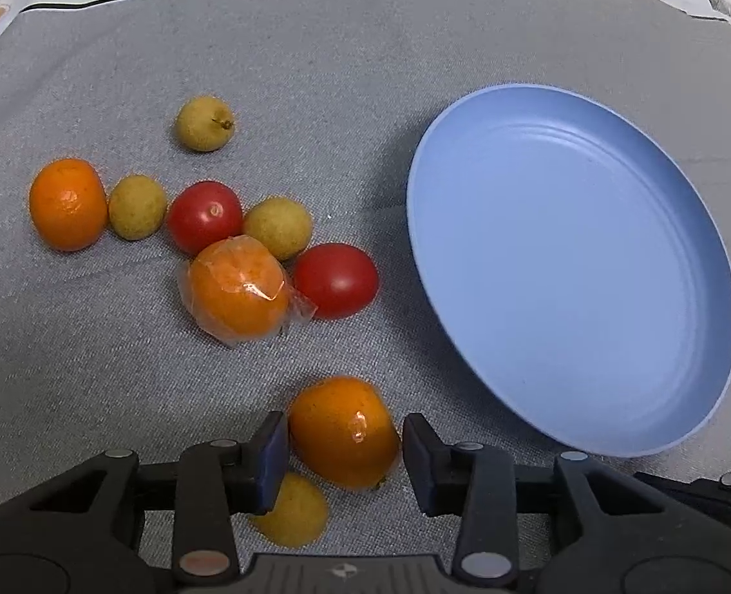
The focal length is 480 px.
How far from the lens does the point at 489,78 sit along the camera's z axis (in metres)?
0.270

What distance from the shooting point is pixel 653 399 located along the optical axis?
0.206 m

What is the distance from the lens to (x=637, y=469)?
19.4cm

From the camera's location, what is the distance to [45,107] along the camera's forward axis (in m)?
0.203

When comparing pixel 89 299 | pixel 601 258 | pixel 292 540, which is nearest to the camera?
pixel 292 540

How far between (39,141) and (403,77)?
0.204m

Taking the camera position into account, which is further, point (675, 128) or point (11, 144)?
point (675, 128)

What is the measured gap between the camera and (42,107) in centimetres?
20.2

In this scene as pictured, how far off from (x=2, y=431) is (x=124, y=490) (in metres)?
0.132

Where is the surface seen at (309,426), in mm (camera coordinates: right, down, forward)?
(-18, 42, 151)

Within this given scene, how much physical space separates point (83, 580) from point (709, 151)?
43.0 centimetres

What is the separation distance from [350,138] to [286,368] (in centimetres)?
12.1

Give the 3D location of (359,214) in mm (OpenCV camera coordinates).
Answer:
(-3, -38, 219)

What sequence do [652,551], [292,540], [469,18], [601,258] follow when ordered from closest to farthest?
[652,551], [292,540], [601,258], [469,18]

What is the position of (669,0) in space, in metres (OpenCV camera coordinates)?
(0.344, -0.333, 0.380)

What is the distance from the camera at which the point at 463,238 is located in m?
0.216

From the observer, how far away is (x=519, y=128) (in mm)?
241

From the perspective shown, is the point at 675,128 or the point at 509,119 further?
the point at 675,128

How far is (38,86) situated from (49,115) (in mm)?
28

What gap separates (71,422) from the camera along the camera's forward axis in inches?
6.30

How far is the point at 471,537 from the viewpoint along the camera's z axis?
65mm

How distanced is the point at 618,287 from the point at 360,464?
16.7 centimetres
